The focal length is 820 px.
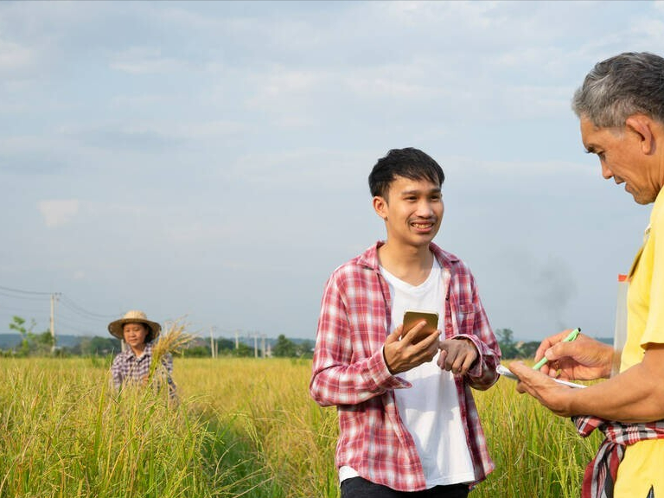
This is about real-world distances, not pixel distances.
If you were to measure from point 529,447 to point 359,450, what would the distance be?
7.17 feet

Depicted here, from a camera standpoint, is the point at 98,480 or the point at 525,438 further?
the point at 525,438

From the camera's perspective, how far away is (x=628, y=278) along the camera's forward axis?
195 cm

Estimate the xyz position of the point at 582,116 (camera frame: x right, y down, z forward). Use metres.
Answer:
(0.62, -0.33, 2.02)

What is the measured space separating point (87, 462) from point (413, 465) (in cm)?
189

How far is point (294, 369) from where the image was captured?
1310 cm

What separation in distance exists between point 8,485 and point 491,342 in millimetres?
2232

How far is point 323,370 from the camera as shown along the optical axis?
293 cm

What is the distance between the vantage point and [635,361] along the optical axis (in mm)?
1871

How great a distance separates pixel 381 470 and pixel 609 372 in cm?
86

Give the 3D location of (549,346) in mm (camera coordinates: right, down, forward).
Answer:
(681, 305, 2545)

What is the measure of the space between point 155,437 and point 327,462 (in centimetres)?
162

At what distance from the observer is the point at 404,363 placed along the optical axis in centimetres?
271

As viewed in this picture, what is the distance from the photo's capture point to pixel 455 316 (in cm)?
307

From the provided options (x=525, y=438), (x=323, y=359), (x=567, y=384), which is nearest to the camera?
(x=567, y=384)

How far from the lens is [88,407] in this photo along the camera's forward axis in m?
4.46

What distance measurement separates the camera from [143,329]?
27.2 feet

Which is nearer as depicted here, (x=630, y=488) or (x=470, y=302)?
(x=630, y=488)

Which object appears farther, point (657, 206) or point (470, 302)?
point (470, 302)

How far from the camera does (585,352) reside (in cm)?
236

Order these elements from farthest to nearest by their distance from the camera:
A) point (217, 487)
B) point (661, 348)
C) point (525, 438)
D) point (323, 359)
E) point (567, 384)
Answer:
point (217, 487) > point (525, 438) > point (323, 359) > point (567, 384) > point (661, 348)

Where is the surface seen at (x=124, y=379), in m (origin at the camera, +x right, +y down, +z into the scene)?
(-1.42, 0.90, 5.71)

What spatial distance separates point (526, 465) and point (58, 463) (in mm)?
2495
